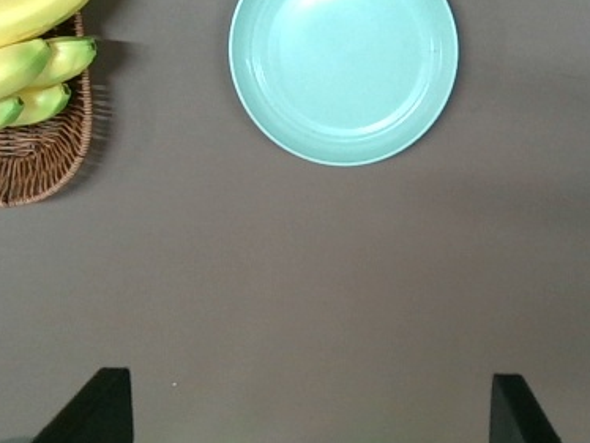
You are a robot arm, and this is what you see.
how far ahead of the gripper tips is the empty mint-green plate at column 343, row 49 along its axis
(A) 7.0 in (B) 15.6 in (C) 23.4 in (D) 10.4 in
B
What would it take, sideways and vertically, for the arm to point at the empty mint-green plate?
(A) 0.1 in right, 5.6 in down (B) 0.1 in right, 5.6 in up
B
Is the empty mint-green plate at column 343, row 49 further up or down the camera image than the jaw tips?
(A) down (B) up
B
